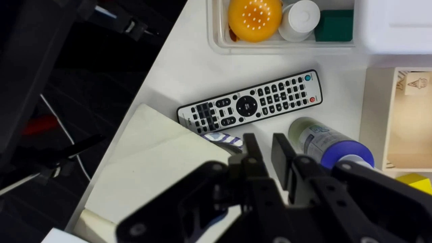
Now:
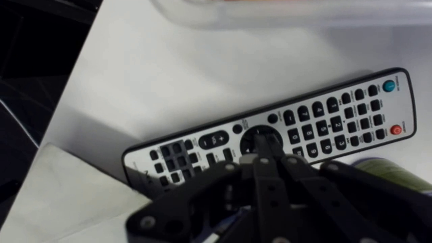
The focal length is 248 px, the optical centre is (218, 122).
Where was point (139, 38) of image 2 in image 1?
[186, 52]
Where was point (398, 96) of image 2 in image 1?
[312, 82]
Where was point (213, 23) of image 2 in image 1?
[223, 45]
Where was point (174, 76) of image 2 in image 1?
[203, 71]
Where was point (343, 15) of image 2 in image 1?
[286, 42]
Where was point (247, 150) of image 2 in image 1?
[239, 108]
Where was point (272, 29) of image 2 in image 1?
[252, 48]
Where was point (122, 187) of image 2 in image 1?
[178, 125]
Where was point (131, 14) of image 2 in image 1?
[182, 40]
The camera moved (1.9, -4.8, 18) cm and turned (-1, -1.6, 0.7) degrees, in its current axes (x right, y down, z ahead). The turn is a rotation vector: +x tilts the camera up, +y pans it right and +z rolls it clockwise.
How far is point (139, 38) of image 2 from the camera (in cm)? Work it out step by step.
Same point in image 1: (186, 52)
Lens distortion: small
Without the rotation = (186, 52) rotated by (1, 1.6, -0.7) degrees = (192, 48)
Shift in x = 192 − 139 = 53 px
Pixels from centre = 192 − 218 = -26 px
Depth = (focal length × move right − pixels from centre × move ahead) ÷ shift = (248 × 1.9 − (-26) × 18) ÷ 53 = (471.2 − (-468)) ÷ 53 = 939.2 ÷ 53 = 17.7 cm
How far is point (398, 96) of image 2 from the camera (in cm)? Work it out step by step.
Same point in image 1: (312, 82)
Lens distortion: small
Without the rotation = (312, 82) rotated by (1, 1.6, -0.7) degrees = (320, 76)
Shift in x = 320 − 398 = -78 px
Pixels from centre = 320 − 218 = 102 px
Depth = (focal length × move right − pixels from centre × move ahead) ÷ shift = (248 × 1.9 − 102 × 18) ÷ (-78) = (471.2 − 1836) ÷ (-78) = -1364.8 ÷ (-78) = 17.5 cm
